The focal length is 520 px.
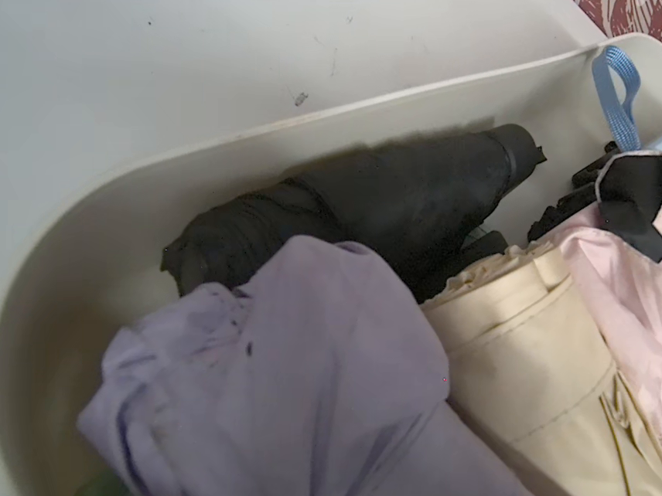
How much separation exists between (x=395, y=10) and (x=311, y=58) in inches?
3.00

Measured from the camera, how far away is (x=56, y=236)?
12.4 centimetres

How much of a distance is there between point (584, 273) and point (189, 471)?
0.420 feet

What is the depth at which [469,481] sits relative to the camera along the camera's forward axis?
0.355ft

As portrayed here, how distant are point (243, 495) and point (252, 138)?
0.083 meters

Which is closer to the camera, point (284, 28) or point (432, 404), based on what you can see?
point (432, 404)

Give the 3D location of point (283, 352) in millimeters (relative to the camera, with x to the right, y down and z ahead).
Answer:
(-8, 19, 107)

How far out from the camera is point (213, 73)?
24.6 cm

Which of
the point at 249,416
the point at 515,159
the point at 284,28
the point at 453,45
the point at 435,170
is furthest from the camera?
the point at 453,45

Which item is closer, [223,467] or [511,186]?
[223,467]

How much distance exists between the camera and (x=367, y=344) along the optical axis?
107 millimetres

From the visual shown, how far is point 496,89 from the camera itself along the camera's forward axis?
212 mm

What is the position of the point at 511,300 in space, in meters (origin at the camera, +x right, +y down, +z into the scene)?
(0.050, 0.013, 0.137)

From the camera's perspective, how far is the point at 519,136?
230 millimetres

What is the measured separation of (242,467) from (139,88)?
0.552ft

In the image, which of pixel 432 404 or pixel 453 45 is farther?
pixel 453 45

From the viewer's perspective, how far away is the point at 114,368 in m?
0.117

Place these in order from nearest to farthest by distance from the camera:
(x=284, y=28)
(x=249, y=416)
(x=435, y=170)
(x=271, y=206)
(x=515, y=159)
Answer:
(x=249, y=416) < (x=271, y=206) < (x=435, y=170) < (x=515, y=159) < (x=284, y=28)

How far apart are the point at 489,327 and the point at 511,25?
294mm

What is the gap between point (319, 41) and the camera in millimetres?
279

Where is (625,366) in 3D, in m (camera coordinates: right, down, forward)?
(0.096, 0.036, 0.153)

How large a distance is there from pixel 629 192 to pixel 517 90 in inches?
3.02

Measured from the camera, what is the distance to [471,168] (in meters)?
0.204
